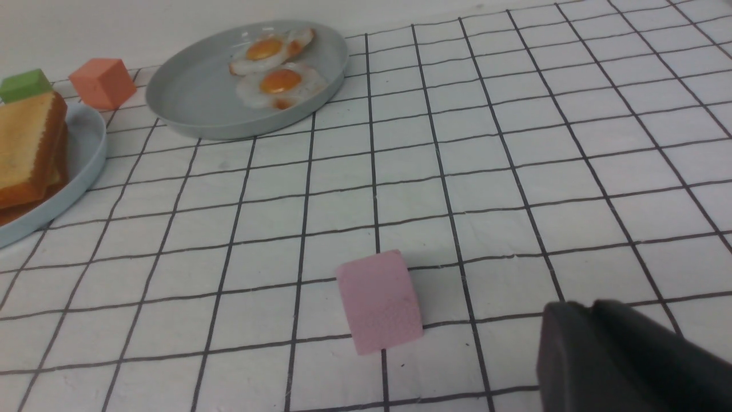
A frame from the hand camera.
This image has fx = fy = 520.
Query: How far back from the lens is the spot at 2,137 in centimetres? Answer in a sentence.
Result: The camera is 39.0 cm from the spot at 2,137.
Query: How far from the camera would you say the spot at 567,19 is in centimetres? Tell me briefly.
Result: Somewhere near 49.0 cm.
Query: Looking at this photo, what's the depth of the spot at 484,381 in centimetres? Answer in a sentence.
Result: That's 24.6 cm.
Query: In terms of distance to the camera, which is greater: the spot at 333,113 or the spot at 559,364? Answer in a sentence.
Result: It's the spot at 333,113.
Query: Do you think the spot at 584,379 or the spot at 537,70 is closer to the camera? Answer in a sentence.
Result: The spot at 584,379 is closest.
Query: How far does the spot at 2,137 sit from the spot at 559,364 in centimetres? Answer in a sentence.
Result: I'd say 44.3 cm.
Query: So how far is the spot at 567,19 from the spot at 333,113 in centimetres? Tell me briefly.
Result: Around 24.3 cm.
